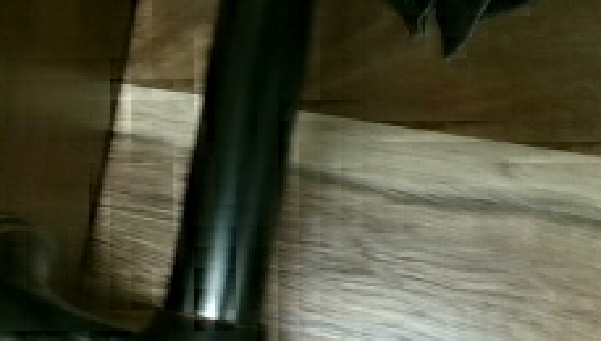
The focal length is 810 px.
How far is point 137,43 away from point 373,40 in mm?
72

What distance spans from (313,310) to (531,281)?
62 mm

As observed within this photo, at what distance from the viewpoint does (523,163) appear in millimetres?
236

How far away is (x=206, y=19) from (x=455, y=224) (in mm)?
97

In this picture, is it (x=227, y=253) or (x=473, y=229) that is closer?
(x=227, y=253)

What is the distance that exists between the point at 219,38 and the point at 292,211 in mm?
75

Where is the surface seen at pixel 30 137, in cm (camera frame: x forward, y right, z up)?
(18.9, -6.4, 0.8)

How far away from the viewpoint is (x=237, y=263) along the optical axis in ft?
0.557

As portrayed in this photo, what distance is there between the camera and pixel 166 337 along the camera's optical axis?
0.166 metres

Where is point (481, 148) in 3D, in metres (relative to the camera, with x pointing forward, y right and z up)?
(0.237, 0.053, 0.006)

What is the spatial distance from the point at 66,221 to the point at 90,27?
5.3cm

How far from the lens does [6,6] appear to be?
0.170 metres

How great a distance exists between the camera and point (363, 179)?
23.9 cm

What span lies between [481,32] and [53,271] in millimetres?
139

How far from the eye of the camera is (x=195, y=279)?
169mm

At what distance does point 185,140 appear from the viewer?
244 millimetres

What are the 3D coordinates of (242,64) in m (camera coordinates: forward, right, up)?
(0.175, -0.013, 0.023)

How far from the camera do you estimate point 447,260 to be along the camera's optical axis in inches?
9.22

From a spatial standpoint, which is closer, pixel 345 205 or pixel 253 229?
pixel 253 229

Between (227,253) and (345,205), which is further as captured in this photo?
(345,205)

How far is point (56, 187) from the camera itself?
20.9cm
